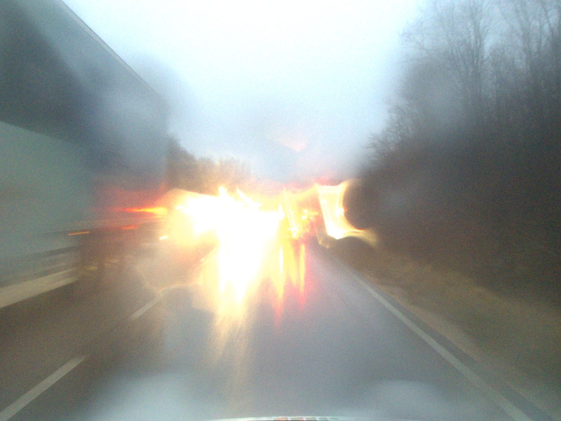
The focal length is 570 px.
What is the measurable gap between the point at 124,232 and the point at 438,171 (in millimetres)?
26176

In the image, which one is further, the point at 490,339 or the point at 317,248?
the point at 317,248

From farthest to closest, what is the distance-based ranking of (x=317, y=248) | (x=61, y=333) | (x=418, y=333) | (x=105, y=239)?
(x=317, y=248), (x=105, y=239), (x=418, y=333), (x=61, y=333)

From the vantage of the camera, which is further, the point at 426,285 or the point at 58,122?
the point at 426,285

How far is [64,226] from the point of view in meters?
7.58

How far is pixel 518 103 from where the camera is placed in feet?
68.0

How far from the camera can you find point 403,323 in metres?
7.89

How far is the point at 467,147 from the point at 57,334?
24.2m

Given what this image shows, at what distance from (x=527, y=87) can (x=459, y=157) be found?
6284mm

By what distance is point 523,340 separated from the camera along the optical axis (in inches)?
265

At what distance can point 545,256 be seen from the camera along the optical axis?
52.0 feet

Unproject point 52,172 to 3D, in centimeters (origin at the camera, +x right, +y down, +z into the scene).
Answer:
(-285, -46, 712)

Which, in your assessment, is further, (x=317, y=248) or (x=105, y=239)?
(x=317, y=248)

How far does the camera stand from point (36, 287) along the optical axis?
6888 mm

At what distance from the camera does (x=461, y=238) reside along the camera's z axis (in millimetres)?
19380

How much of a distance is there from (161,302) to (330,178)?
64.8 meters

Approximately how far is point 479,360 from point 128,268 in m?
7.08

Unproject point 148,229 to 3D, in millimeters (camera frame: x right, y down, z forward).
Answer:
(-2882, 403, 12370)

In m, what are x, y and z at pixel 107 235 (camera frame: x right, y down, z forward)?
(-2.85, 0.39, 9.38)

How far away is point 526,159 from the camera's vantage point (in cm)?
1809

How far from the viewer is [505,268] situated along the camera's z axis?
18.0 m

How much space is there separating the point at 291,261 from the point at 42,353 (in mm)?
22974

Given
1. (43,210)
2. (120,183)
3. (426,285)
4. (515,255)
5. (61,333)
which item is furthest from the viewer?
(515,255)
